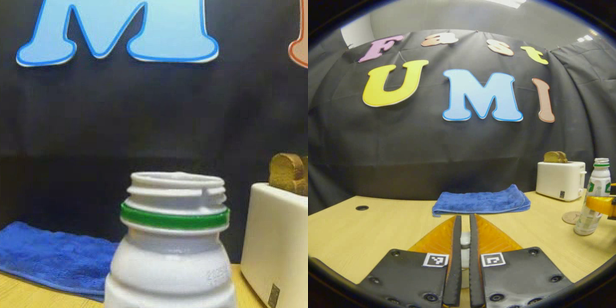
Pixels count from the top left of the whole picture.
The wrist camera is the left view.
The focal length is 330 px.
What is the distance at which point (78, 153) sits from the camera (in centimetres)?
52.8

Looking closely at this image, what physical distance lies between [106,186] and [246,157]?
0.789 feet

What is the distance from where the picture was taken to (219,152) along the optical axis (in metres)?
0.507

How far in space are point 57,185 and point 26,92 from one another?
19.9cm

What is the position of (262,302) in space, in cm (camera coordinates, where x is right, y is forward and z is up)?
(14.0, 35.2, -21.6)

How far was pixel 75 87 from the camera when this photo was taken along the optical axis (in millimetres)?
521

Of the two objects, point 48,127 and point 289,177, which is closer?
point 289,177

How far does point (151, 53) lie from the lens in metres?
0.507

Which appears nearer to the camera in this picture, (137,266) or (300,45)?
(137,266)

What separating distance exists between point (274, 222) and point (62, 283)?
0.944ft

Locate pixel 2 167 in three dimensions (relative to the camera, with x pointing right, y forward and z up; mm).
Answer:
(-283, 546, -21)

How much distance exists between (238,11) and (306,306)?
0.529 meters

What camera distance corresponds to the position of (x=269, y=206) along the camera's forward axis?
1.204 feet

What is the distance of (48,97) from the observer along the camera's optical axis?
1.726ft

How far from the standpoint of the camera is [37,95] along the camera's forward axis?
52.8cm

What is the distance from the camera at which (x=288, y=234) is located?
304mm

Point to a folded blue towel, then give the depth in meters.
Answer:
[42,257], 0.424 meters
